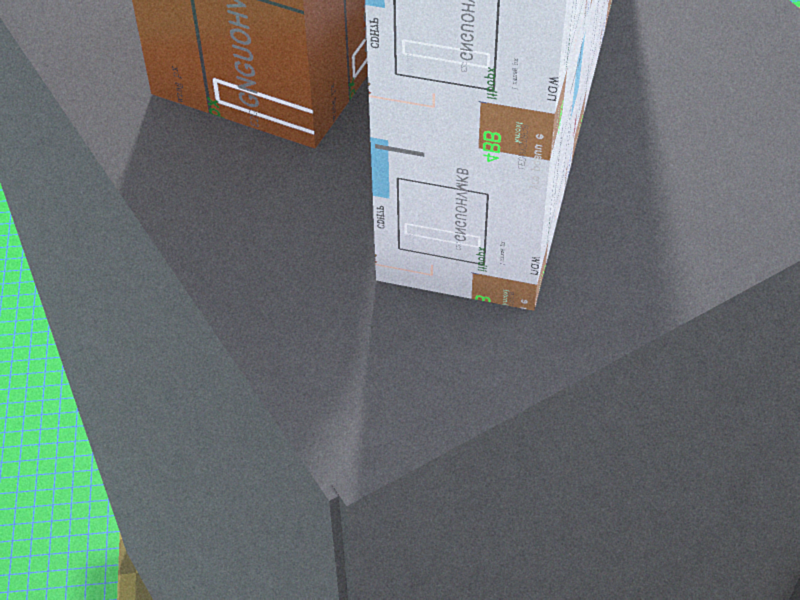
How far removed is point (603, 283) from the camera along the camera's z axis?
47.7 cm

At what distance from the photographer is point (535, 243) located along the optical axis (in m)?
0.443

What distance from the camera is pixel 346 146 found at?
20.50 inches

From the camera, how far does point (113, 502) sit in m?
1.080

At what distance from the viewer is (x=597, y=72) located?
0.545 meters

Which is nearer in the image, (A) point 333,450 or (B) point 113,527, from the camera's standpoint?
(A) point 333,450

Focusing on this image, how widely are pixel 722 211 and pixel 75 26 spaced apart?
0.888ft

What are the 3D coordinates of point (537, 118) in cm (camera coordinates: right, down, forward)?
(4.0, -5.3, 40.1)

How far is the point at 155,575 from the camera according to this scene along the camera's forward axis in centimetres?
103.5

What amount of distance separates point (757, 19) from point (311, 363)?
246mm

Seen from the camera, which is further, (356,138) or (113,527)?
(113,527)

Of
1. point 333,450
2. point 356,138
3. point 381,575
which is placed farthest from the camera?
point 356,138

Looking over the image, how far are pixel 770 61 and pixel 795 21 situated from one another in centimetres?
2.8

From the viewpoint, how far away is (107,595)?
1888 mm

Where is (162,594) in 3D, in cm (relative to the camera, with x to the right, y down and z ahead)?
(-18.1, 22.4, 105.2)

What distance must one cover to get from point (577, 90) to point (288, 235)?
0.114 meters

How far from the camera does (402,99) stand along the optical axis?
16.10 inches

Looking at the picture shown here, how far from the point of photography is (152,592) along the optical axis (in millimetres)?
1123

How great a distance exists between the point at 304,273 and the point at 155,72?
109 mm

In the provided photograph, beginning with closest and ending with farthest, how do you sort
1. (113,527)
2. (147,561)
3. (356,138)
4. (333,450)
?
1. (333,450)
2. (356,138)
3. (147,561)
4. (113,527)

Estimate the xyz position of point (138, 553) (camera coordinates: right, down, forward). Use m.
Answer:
(-0.205, 0.198, 1.081)

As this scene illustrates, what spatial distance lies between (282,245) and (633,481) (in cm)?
16.7

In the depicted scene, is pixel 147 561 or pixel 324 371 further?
pixel 147 561
